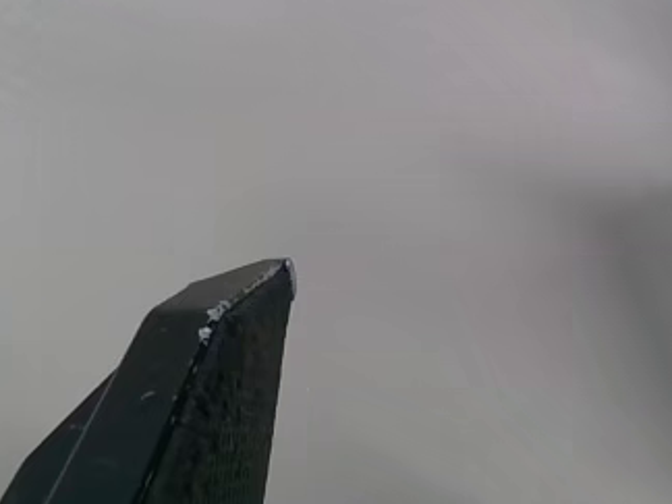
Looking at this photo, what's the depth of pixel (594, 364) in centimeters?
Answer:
14.6
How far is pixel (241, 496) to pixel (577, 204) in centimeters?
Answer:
11.1
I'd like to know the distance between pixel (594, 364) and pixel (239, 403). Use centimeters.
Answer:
8.8
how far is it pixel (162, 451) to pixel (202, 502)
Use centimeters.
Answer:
0.9
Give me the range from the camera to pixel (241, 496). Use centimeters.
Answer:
7.8
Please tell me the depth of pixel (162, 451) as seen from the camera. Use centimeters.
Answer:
6.3
